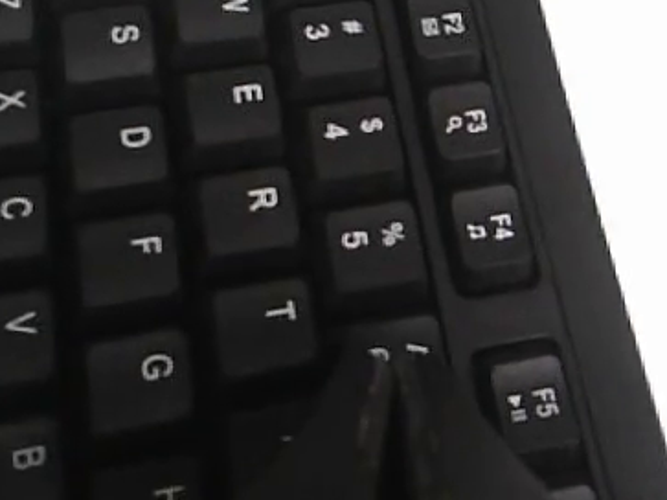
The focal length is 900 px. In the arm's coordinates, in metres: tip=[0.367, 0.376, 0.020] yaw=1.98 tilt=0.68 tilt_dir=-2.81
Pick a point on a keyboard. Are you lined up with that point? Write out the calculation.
Keyboard: at (180, 102)
Where the gripper would land if it went straight down: (383, 472)
Offset right in the image ≈ -0.034 m
Offset up in the image ≈ 0.058 m
Image right, in the arm's axes = (cos(yaw), sin(yaw)) = (cos(1.98), sin(1.98)) = (-0.398, 0.917)
Image up, in the arm's axes = (-sin(yaw), cos(yaw)) = (-0.917, -0.398)
Move = offset right × image right + offset up × image up = -0.034 × (-0.398, 0.917) + 0.058 × (-0.917, -0.398) = (-0.040, -0.054) m
Target = tip + move = (0.367, 0.376) + (-0.040, -0.054) = (0.327, 0.322) m
Distance to move = √((-0.040)² + (-0.054)²) = 0.067 m
Lined up (within 0.02 m)? 0.067 ≥ 0.02, so no
